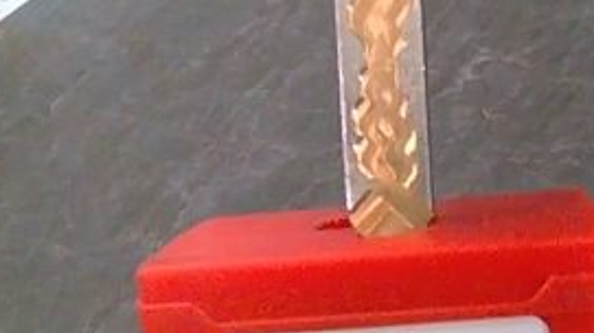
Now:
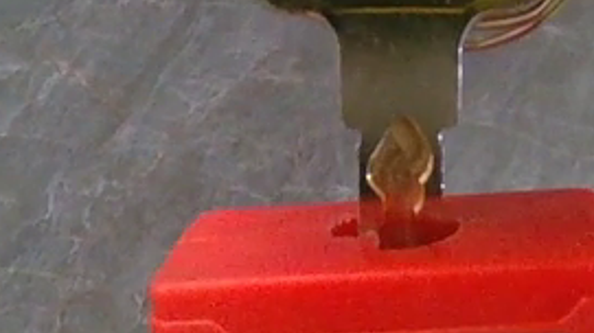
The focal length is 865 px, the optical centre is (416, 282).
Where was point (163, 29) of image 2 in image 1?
hidden
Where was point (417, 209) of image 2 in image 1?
moved
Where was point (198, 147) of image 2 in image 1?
out of view
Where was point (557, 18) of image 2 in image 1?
out of view
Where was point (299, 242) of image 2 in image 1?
moved
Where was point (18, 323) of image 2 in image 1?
out of view
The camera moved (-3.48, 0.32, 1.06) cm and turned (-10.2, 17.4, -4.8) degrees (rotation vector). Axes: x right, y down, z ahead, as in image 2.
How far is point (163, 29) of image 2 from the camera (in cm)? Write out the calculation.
In image 1: hidden, so can't triangulate
Depth by eye ≈ 28.2 cm
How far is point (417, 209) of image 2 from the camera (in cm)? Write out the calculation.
In image 1: it moved, so can't triangulate
Depth by eye ≈ 7.7 cm
